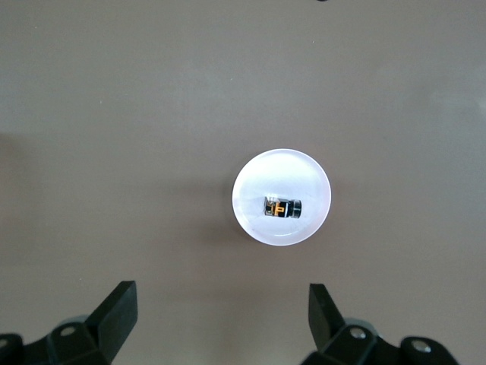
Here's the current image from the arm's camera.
Judging by the wrist camera, the tool tip reaches alignment with the plate seen at (262, 179) by moving up.
Compared with the fingertips, the orange switch seen at (282, 207) sits off to the side by 8.3 centimeters right.
Laterally, the plate seen at (262, 179) lies away from the gripper tips by 4.8 centimeters right.
